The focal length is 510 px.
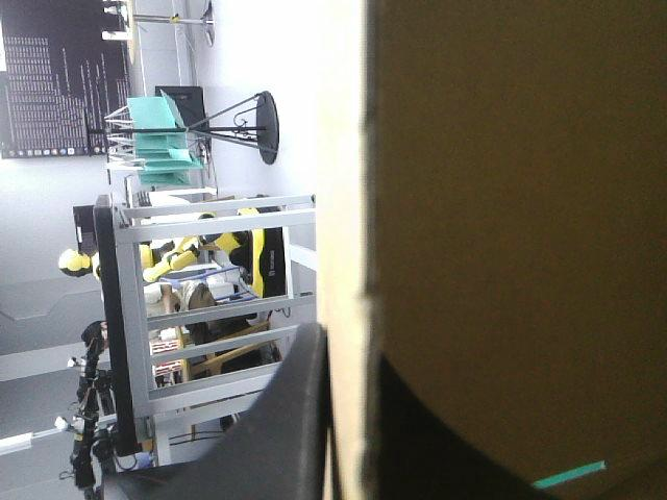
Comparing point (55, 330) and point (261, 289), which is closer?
point (261, 289)

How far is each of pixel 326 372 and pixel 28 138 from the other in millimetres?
4437

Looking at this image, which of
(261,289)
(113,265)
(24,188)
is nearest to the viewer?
(113,265)

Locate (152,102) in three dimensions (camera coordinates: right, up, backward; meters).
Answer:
(-1.060, 0.731, -3.107)

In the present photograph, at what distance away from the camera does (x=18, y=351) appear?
3974 millimetres

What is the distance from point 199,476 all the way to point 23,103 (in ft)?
14.707

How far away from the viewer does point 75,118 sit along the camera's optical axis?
3.981m

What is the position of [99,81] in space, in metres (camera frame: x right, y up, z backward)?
(-1.780, 1.106, -4.025)

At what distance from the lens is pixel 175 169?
310.9cm

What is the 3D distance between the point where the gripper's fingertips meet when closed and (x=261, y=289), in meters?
2.352

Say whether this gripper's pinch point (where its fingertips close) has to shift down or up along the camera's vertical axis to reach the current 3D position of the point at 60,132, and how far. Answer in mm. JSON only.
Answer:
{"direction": "up", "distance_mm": 727}

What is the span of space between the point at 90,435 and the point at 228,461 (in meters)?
2.022

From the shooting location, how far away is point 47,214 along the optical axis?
3.950 m

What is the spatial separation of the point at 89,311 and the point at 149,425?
2.945 m

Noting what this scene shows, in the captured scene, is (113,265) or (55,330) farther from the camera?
(55,330)

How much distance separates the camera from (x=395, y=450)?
6.8 cm

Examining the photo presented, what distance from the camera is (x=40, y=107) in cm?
388.0

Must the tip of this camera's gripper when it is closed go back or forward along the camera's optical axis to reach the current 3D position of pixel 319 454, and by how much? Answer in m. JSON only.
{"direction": "back", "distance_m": 0.049}

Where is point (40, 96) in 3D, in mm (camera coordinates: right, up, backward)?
(-2152, 954, -3875)

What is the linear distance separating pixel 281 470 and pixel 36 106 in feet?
14.675

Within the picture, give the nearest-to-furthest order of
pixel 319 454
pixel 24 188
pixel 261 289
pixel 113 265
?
pixel 319 454
pixel 113 265
pixel 261 289
pixel 24 188

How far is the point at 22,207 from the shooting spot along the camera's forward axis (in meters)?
3.885

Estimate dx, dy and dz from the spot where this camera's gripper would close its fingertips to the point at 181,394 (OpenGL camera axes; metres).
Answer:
(-0.425, -0.457, -1.368)

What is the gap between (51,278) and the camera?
4003mm

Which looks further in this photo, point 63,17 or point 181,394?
point 63,17

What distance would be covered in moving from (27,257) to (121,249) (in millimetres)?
3183

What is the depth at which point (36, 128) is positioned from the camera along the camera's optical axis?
3.883 m
